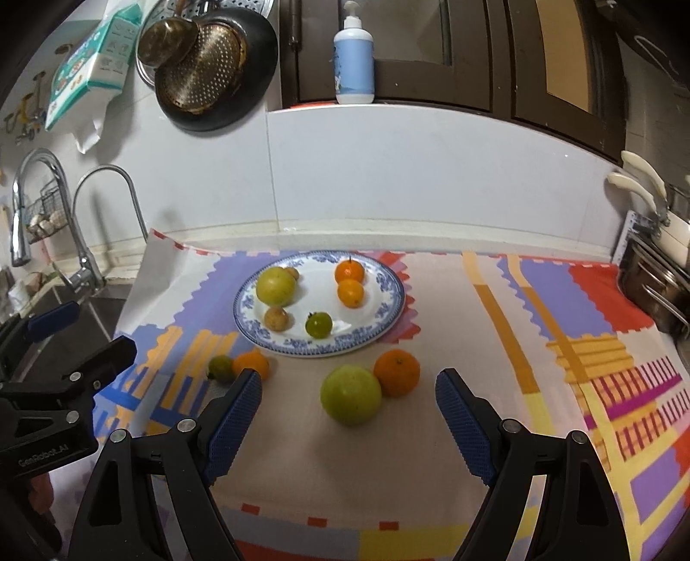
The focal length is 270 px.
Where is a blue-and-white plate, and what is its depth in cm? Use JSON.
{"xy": [355, 328], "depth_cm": 28.9}
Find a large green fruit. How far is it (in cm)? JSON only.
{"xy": [350, 392], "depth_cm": 18.7}
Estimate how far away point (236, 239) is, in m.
0.43
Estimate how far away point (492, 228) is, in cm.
40.0
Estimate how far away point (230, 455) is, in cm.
7.0
